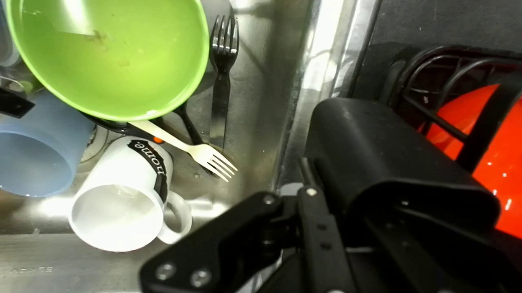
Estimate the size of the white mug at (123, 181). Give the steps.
Physical size ≈ 12.8 cm
Opposite edges: (116, 139), (135, 249)
Size in the image = √((135 − 116)² + (249 − 139)²) = 112 px
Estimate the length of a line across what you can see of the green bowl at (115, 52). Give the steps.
Physical size ≈ 14.0 cm
Opposite edges: (24, 60), (207, 60)
Size in the image = 207 − 24 = 183 px
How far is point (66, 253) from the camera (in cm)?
34.3
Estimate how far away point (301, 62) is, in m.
0.224
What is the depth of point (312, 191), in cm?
12.6
